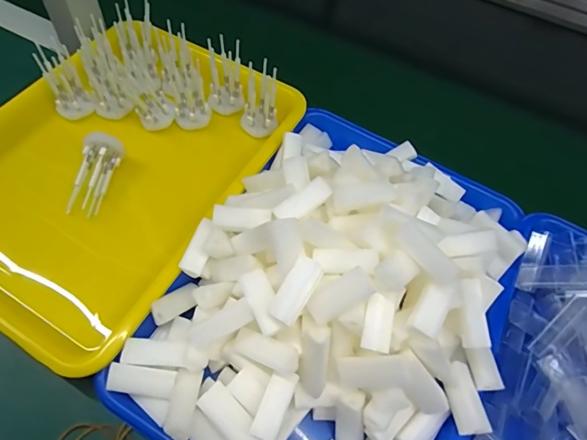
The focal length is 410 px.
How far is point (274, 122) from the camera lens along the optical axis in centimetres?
42.5

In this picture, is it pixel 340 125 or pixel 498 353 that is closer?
pixel 498 353

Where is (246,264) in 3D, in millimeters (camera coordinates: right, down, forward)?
(-35, 33, 307)

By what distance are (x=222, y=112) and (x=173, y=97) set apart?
0.05m

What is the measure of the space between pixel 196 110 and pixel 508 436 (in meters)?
0.39

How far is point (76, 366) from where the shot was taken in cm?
27.3

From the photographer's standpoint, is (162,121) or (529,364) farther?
(162,121)

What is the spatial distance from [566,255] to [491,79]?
1.61 m

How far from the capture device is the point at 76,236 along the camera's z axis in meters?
0.48

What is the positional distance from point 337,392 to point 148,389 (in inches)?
5.09

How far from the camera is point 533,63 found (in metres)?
1.71

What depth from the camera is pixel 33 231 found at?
1.457 feet

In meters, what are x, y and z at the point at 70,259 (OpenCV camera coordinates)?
(-0.272, 0.048, 0.485)

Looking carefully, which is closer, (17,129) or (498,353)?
(498,353)

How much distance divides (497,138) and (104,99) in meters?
1.75

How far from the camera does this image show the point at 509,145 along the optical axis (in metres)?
1.79

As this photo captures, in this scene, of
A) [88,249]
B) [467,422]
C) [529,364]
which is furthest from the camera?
[88,249]

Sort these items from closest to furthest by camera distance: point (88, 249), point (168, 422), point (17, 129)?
1. point (168, 422)
2. point (17, 129)
3. point (88, 249)

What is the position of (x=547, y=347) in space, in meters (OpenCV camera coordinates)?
(0.198, 0.099, 0.333)

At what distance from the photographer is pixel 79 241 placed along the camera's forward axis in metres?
0.49

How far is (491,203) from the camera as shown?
15.84 inches

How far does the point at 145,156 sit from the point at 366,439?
0.37 m

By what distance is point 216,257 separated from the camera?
31.4 centimetres
